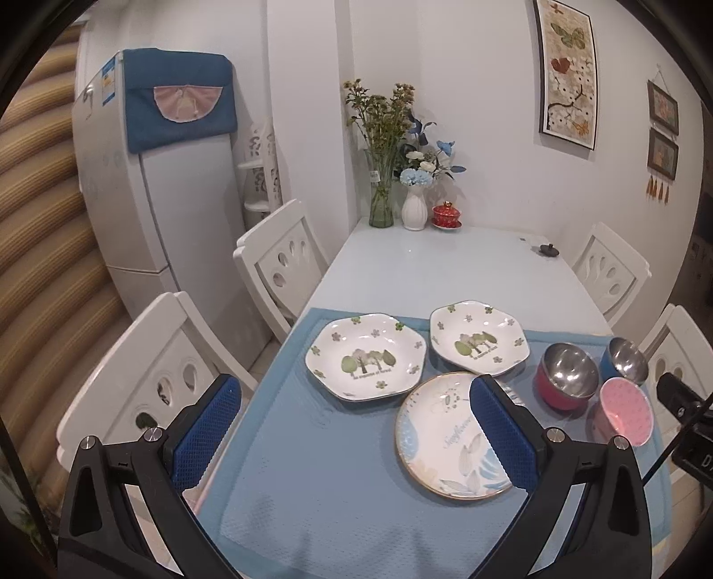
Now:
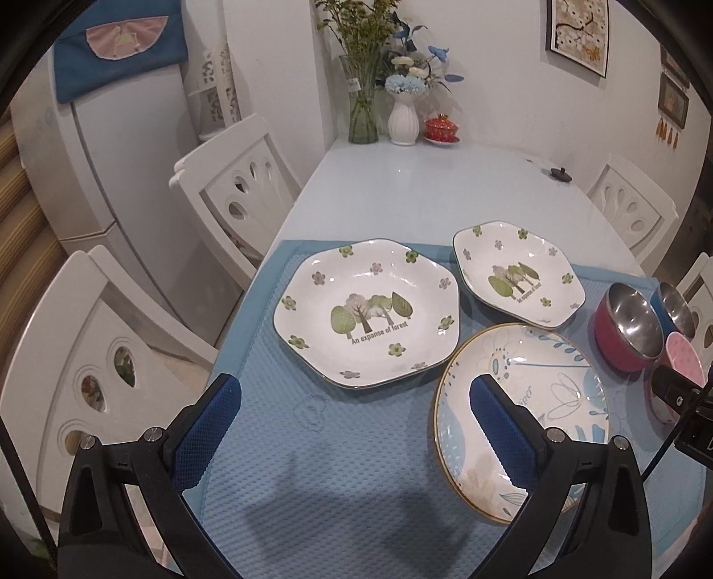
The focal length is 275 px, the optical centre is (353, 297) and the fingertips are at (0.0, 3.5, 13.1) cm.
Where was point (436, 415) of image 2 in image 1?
[398, 421]
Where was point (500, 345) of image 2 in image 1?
[452, 386]
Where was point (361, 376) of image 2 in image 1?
[356, 396]
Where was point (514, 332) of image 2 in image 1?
[463, 378]
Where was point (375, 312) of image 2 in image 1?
[371, 361]
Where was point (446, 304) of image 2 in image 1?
[417, 358]
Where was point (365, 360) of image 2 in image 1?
[360, 389]
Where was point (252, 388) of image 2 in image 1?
[285, 400]
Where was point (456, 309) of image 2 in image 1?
[422, 361]
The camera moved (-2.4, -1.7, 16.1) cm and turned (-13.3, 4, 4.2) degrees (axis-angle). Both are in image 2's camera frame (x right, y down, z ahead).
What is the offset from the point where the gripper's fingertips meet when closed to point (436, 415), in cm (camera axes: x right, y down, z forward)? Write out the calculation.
Match in image 1: (398, 421)
Lens distortion: noticeable, but triangulation still works here
With the camera's turn undone = (398, 421) rotated by (13.3, -4, -4.2) degrees = (382, 347)
Parallax in y = 347 − 415 = -68 px
Pixels from centre = 347 − 297 = 50 px
Depth = (focal length × move down − pixels from centre × move ahead) ÷ parallax = (275 × (-1.7) − 50 × 16.1) ÷ (-68) = (-467.5 − 805) ÷ (-68) = -1272.5 ÷ (-68) = 18.7 cm
Right of the camera ≈ 6.2 cm
Down from the camera ≈ 9.0 cm
From the fingertips = (right, down, depth) − fingertips = (6.2, 9.0, 18.7) − (0.0, 3.5, 13.1) = (6.2, 5.5, 5.6) cm
Would closing now pinch that exact spot? no
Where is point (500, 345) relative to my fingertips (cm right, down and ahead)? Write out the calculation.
Match in image 1: (452, 386)
Lens distortion: too large to triangulate
Depth ≈ 25.0 cm
Right of the camera ≈ 15.0 cm
Down from the camera ≈ 4.9 cm
From the fingertips = (right, down, depth) − fingertips = (15.0, 4.9, 25.0) − (0.0, 3.5, 13.1) = (15.0, 1.4, 11.9) cm
Would closing now pinch that exact spot? no
